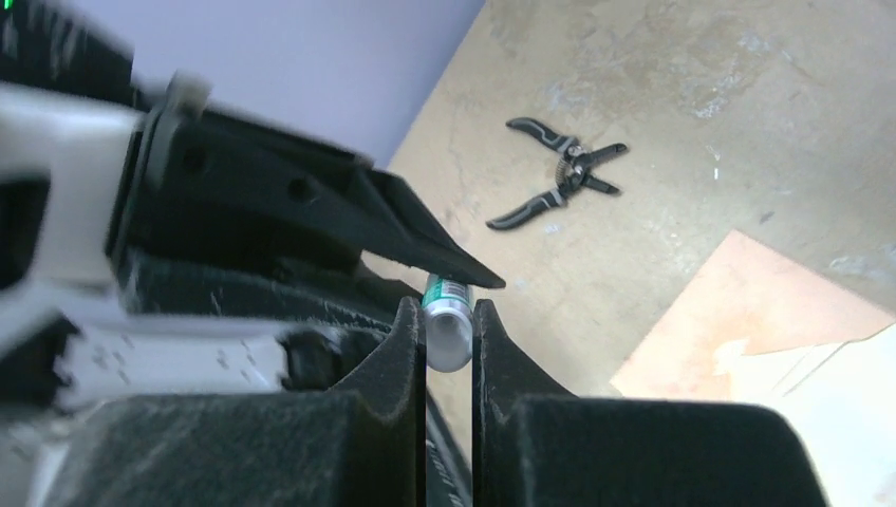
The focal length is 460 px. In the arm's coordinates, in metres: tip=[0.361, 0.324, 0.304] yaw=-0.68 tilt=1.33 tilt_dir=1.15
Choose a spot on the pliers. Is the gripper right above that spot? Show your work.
Pliers: pixel (580, 161)
Where the gripper would land: (730, 402)
Gap right in the image: about -0.079 m
Gap up in the image: about 0.237 m
Image right, in the arm's axes = (cos(yaw), sin(yaw)) = (cos(-0.68), sin(-0.68)) = (0.778, -0.629)
Image up, in the arm's axes = (-sin(yaw), cos(yaw)) = (0.629, 0.778)
Move = gap right * image right + gap up * image up = -0.079 * (0.778, -0.629) + 0.237 * (0.629, 0.778) = (0.088, 0.234) m
New position = tip + move = (0.361, 0.324) + (0.088, 0.234) = (0.449, 0.558) m
Length of the move = sqrt(0.088^2 + 0.234^2) = 0.250 m
Lined up (within 0.02 m)? 0.250 >= 0.02, so no
